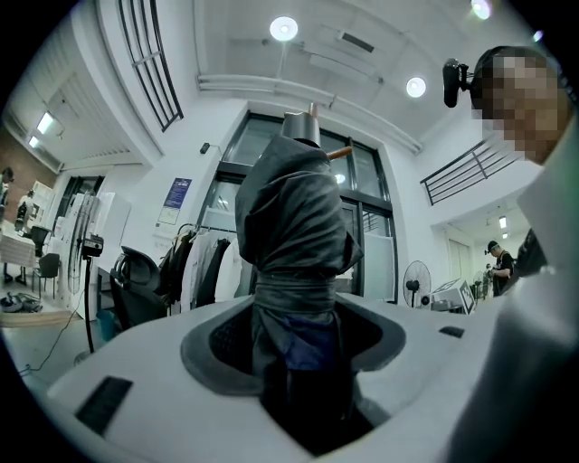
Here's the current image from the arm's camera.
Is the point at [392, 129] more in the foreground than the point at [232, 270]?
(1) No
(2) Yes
1
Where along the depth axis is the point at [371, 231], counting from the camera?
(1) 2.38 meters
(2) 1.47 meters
1
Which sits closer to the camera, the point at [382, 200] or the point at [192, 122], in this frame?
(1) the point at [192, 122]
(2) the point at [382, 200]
1
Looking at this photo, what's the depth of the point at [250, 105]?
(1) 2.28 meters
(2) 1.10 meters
1
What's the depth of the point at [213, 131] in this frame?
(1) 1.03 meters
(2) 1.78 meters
2
